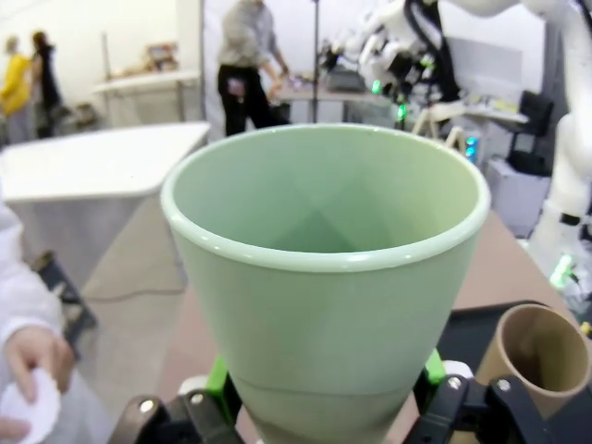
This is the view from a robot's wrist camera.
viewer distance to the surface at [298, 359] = 6.6 centimeters
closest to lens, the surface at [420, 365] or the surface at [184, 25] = The surface at [420, 365]
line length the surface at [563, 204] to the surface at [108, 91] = 326.4 centimeters
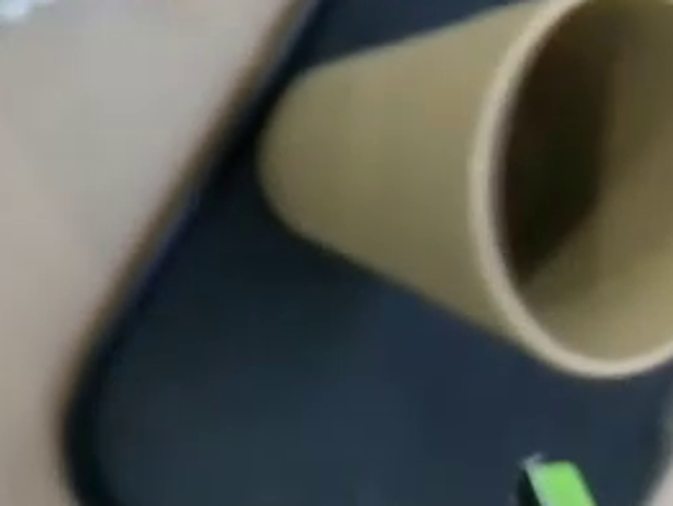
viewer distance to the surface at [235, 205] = 32.2 centimeters
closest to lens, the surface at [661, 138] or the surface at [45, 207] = The surface at [661, 138]
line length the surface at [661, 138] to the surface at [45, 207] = 19.1 centimeters
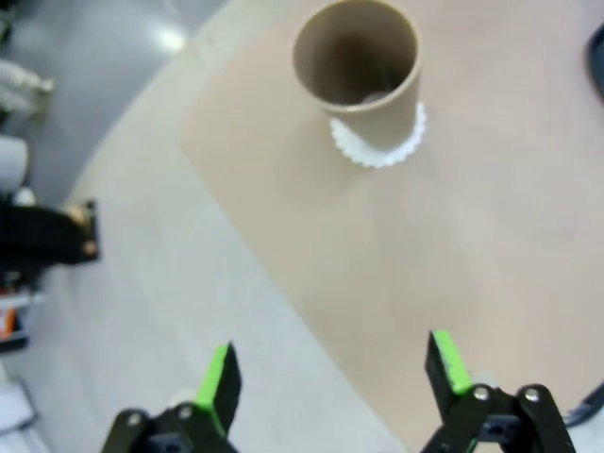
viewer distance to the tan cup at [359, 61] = 28.0 centimeters
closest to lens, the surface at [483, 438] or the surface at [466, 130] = The surface at [483, 438]
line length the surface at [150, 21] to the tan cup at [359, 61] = 166.3 centimeters
